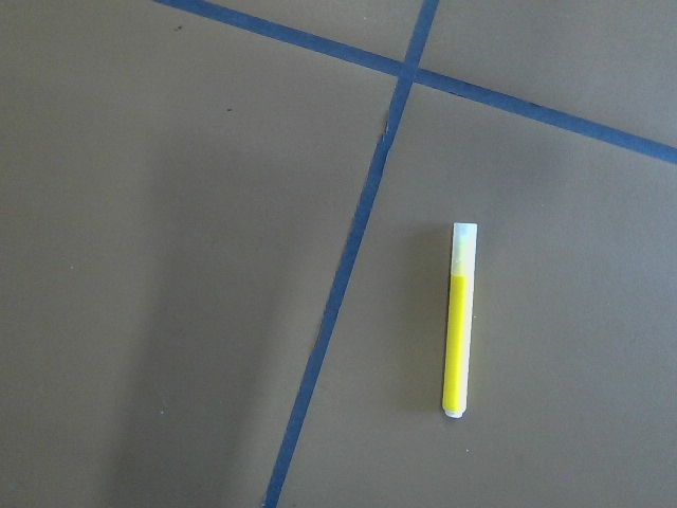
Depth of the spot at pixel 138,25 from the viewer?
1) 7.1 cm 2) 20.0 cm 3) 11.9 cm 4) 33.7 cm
4) 33.7 cm
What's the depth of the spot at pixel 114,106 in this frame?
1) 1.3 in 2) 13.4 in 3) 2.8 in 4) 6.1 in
2) 13.4 in
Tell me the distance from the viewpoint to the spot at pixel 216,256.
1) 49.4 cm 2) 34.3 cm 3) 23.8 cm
2) 34.3 cm
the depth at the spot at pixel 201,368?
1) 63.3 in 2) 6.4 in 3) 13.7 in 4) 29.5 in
3) 13.7 in
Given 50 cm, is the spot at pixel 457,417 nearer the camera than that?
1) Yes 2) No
1) Yes
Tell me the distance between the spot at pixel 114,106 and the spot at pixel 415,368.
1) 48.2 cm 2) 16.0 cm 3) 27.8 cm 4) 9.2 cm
3) 27.8 cm
